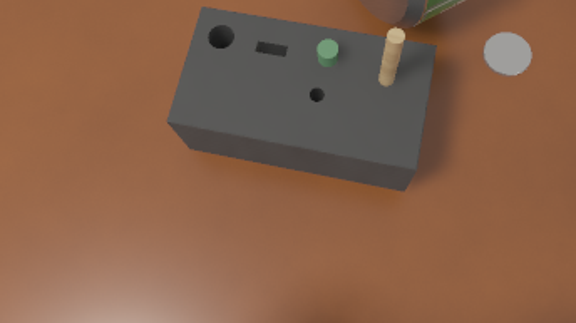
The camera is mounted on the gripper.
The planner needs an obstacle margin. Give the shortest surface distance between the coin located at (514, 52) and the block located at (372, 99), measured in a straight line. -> 2.7 centimeters
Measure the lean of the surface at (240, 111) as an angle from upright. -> 90 degrees
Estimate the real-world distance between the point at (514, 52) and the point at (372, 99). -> 7.6 centimeters
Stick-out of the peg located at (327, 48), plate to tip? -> 0.7 centimeters
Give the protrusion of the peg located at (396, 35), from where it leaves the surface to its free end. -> 3.1 centimeters
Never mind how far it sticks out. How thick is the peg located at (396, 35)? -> 0.5 centimeters
